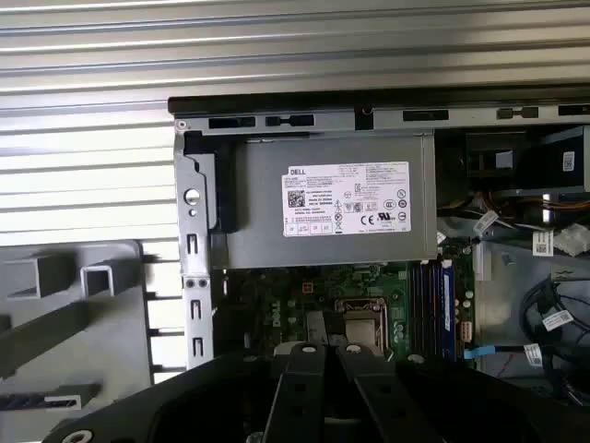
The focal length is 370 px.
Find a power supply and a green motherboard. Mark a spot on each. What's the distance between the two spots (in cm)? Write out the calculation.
Power supply: pixel (341, 197), depth ~ 22.2 cm
Green motherboard: pixel (295, 299), depth ~ 36.5 cm
Difference in the image plane ~ 9.5 cm
Depth difference = 36.5 - 22.2 = 14.3 cm
Distance = sqrt(difference in the image plane**2 + depth difference**2) = sqrt(9.5**2 + 14.3**2) = 17.2 cm
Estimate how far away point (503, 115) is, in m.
0.21
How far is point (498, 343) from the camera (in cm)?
38.7
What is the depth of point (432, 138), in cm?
22.1
